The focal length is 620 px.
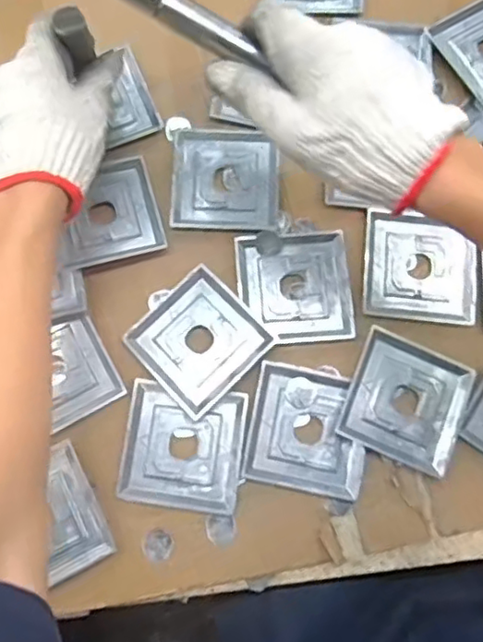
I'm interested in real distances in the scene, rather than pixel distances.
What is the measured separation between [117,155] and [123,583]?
0.342 metres

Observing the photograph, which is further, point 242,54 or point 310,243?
point 310,243

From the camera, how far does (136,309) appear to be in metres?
0.503

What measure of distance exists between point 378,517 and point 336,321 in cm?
15.2

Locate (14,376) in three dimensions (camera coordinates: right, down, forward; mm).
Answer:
(-121, 29, 328)

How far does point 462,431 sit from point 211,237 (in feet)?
0.819

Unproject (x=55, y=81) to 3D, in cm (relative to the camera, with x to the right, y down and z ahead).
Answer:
(-12.6, -16.2, 40.3)

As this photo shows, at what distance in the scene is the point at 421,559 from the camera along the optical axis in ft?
1.599

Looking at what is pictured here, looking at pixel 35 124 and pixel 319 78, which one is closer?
pixel 319 78

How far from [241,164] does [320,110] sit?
0.205 metres

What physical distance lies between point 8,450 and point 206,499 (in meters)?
0.206

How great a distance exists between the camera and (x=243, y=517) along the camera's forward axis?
0.485 m

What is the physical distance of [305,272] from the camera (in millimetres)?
511

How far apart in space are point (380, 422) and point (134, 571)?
0.217m

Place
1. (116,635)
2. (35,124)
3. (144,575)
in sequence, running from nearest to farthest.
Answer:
(35,124) < (144,575) < (116,635)

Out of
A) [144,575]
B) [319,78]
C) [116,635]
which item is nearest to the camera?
[319,78]

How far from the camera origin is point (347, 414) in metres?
0.489

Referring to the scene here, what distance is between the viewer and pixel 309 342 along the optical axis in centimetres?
50.1

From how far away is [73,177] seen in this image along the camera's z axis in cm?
40.6

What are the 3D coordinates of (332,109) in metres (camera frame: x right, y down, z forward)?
(0.048, -0.112, 0.322)

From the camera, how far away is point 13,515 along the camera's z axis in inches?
11.91

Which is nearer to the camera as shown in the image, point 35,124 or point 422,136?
point 422,136

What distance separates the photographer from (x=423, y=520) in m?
0.488
